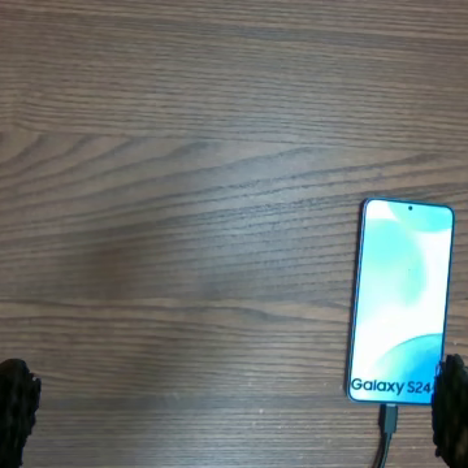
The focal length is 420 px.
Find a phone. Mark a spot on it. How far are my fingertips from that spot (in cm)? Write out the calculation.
Where the fingertips would meet: at (236, 384), depth ≈ 9.5 cm
Phone: at (399, 310), depth ≈ 32.9 cm
Forward = object depth − fingertip depth = 32.9 − 9.5 = 23.4 cm
Right of the fingertips ≈ 12.5 cm
Down from the fingertips ≈ 2.5 cm
Straight-line distance = √(forward² + right² + down²) = √(23.4² + 12.5² + 2.5²) = 26.6 cm
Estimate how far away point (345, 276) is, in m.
0.333
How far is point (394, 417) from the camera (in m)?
0.330
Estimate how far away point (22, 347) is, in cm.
30.6
